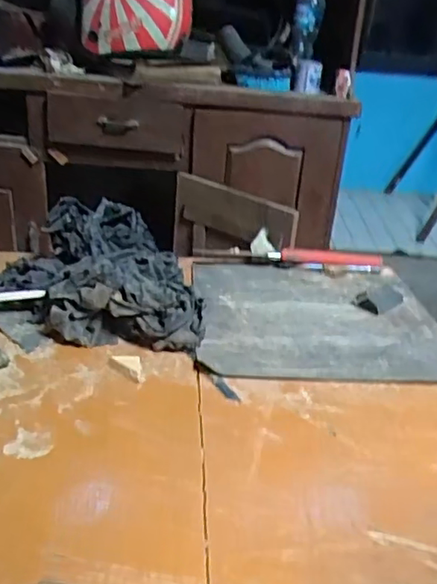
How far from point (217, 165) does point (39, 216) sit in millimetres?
419

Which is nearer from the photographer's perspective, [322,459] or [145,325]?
[322,459]

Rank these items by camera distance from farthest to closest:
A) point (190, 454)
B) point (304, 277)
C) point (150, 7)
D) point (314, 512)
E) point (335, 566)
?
point (150, 7)
point (304, 277)
point (190, 454)
point (314, 512)
point (335, 566)

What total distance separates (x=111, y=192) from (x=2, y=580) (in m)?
1.105

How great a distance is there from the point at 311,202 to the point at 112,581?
109.2 centimetres

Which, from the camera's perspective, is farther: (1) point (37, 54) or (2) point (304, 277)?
(1) point (37, 54)

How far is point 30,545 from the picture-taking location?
0.311 meters

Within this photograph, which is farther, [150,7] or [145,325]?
[150,7]

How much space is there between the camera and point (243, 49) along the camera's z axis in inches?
49.89

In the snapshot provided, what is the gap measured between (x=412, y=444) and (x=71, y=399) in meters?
0.254

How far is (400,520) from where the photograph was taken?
0.351 meters

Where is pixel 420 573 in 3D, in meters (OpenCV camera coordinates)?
(0.113, 0.157, 0.315)

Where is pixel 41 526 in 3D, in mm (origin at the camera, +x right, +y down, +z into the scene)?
(-101, 134, 323)

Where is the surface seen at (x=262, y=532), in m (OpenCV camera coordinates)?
(0.026, 0.142, 0.334)

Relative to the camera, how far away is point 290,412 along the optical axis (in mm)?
439

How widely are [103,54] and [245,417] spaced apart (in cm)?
101.6

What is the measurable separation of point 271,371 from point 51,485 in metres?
0.206

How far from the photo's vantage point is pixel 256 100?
4.008 ft

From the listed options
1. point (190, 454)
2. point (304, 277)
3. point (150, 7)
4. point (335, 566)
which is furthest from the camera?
point (150, 7)

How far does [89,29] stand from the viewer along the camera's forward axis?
1.206 metres

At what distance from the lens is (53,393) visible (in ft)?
1.422

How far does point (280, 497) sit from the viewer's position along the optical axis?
0.359 m

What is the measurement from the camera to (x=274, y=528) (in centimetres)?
33.7
